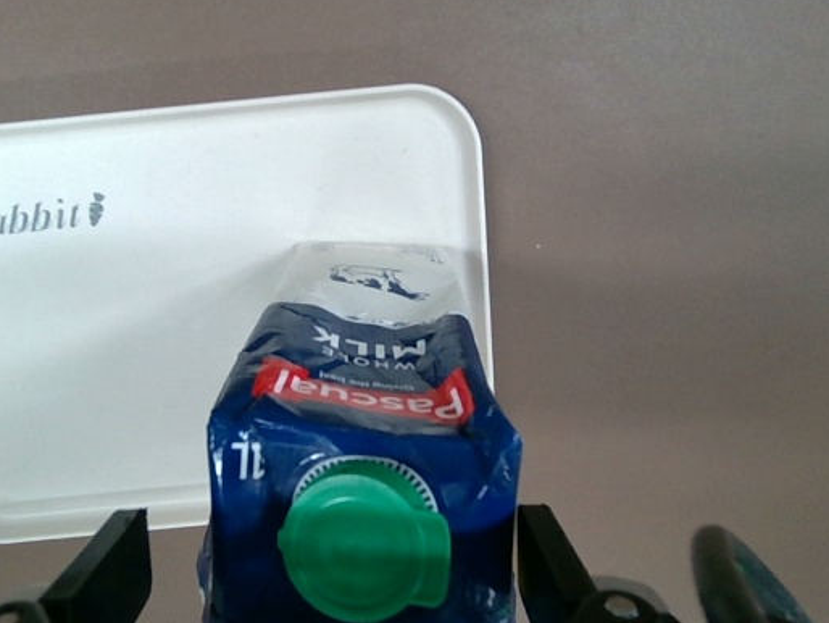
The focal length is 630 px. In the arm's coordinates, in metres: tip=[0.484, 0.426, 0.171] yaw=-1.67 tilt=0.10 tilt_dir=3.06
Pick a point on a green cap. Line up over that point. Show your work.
Green cap: pixel (362, 541)
Spot straight below the gripper: (333, 517)
Offset right in the image ~ 0.008 m
Offset up in the image ~ 0.016 m, after correcting for the viewing angle (in raw pixels, the point is below the landing spot)
Image right, in the arm's axes = (cos(yaw), sin(yaw)) = (cos(-1.67), sin(-1.67)) = (-0.099, -0.995)
Image up, in the arm's axes = (-sin(yaw), cos(yaw)) = (0.995, -0.099)
Move = offset right * image right + offset up * image up = 0.008 * (-0.099, -0.995) + 0.016 * (0.995, -0.099) = (0.015, -0.010) m
Goal = tip + move = (0.484, 0.426) + (0.015, -0.010) = (0.499, 0.416) m
Length of the move = sqrt(0.015**2 + (-0.010)**2) = 0.018 m
Lined up already (within 0.02 m)? 0.018 < 0.02, so yes
